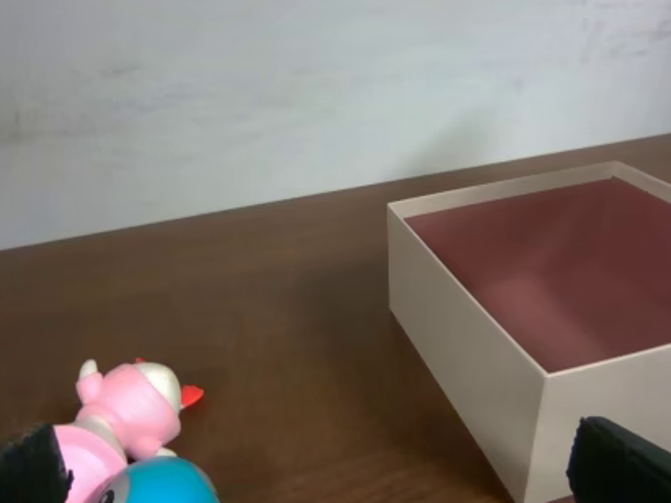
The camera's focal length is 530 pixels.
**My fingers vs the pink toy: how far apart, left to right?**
Left by 4.2 inches

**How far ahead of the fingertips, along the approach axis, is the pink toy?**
6.6 inches

